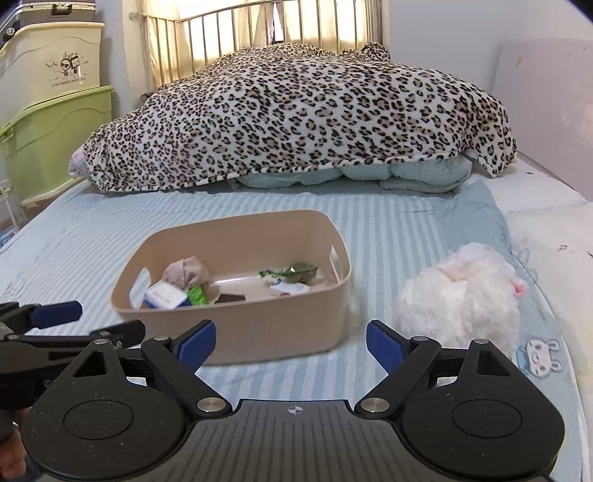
1. i need the depth for the fluffy white plush
Not visible? Then just say "skip".
about 26.4 centimeters
2. Nearer to camera: pixel (286, 366), or pixel (245, 327)?
pixel (245, 327)
